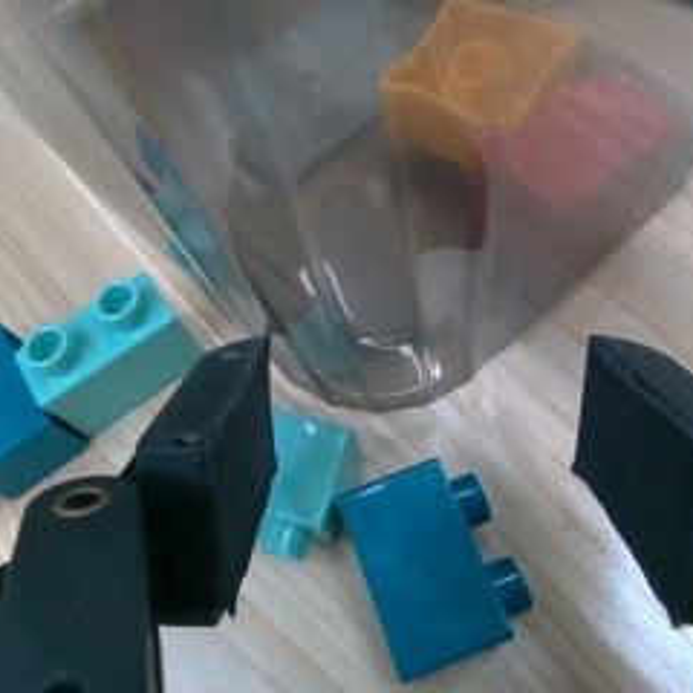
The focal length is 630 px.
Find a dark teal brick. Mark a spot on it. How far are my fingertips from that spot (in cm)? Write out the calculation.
Where the fingertips would meet: pixel (426, 382), depth ≈ 11.2 cm
Dark teal brick: pixel (431, 564), depth ≈ 10.4 cm
Ahead = object depth - fingertip depth = 10.4 - 11.2 = -0.8 cm
Right of the fingertips ≈ 0.0 cm
Down from the fingertips ≈ 3.0 cm
Straight-line distance = √(ahead² + right² + down²) = √((-0.8)² + 0.0² + 3.0²) = 3.1 cm
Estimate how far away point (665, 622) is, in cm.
10.8
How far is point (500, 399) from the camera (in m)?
0.131
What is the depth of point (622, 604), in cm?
11.0
